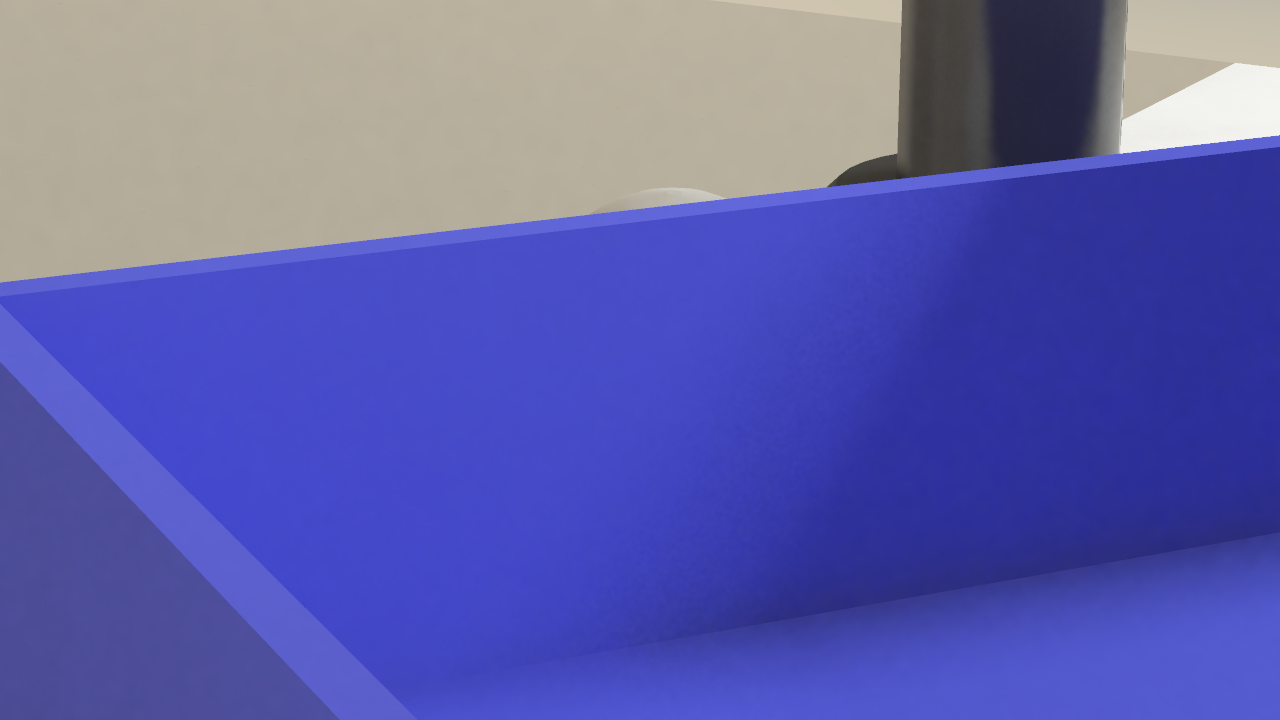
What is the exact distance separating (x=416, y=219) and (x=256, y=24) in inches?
51.59

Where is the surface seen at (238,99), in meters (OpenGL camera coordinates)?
(-0.612, 0.397, -4.947)

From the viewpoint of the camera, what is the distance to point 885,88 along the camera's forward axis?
198.87 inches

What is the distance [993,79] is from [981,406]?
133mm

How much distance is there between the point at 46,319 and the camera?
473 millimetres

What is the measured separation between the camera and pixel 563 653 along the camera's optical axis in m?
0.527

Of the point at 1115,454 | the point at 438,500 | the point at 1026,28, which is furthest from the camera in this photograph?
the point at 1026,28

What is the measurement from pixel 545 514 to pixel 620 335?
0.031 metres

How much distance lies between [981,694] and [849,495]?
0.046 m

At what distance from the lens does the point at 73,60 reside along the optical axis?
17.075ft

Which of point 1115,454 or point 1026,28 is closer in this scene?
point 1115,454

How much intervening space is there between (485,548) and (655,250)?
2.14 inches

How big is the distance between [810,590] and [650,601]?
30 millimetres

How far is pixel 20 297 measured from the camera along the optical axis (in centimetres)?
47.0

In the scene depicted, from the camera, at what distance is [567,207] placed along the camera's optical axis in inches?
171.16

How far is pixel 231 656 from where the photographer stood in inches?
14.10

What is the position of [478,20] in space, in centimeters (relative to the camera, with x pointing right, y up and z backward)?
(-27.5, 57.8, -553.1)

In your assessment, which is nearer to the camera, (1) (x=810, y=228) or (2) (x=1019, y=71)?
(1) (x=810, y=228)

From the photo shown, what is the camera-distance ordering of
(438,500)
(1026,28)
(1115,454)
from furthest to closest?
(1026,28) → (1115,454) → (438,500)

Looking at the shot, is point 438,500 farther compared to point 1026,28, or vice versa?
point 1026,28

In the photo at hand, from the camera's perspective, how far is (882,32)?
5459mm

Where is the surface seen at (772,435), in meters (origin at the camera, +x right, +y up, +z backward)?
(0.022, -0.012, -0.533)

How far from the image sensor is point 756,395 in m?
0.530
